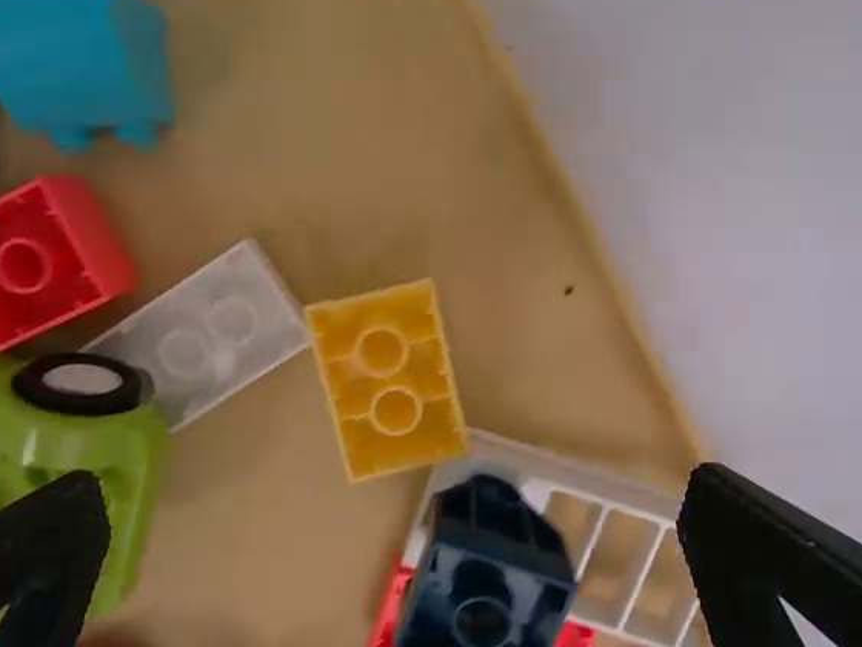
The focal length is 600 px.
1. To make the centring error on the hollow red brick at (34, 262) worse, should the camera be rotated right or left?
right
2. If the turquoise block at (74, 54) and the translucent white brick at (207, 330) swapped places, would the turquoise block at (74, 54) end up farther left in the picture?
no
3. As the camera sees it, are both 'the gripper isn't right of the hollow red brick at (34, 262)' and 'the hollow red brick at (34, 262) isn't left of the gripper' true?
no
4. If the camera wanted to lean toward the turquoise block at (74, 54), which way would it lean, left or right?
left
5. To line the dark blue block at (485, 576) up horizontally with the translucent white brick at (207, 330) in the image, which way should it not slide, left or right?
right
